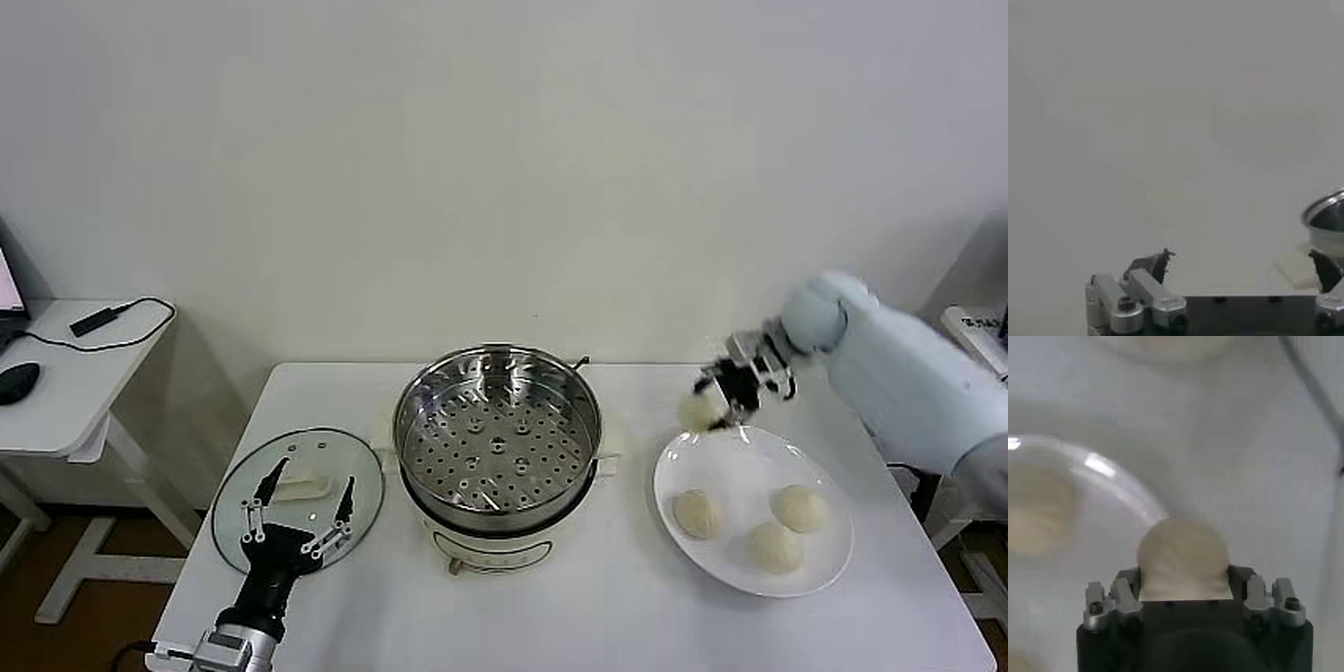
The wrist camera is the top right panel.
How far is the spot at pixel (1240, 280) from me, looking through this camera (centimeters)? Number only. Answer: 63.1
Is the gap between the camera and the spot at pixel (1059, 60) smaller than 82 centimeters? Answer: Yes
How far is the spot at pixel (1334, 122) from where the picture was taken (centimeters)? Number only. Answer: 59.8
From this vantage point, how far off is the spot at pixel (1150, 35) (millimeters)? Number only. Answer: 599
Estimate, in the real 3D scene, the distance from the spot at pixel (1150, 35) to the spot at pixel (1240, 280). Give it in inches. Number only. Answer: 16.6
